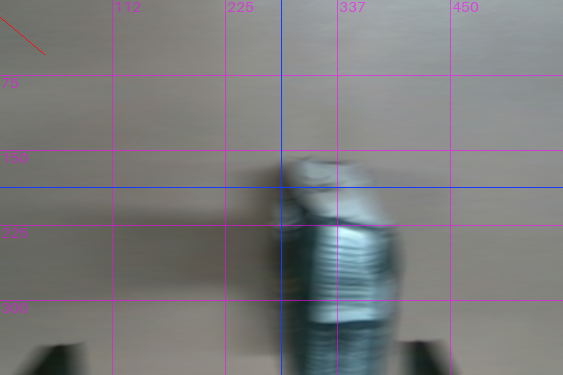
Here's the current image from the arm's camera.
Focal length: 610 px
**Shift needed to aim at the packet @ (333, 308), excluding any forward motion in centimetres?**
Right 2.6 centimetres / up 0.7 centimetres.

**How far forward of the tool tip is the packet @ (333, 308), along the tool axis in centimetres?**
1.7 centimetres.

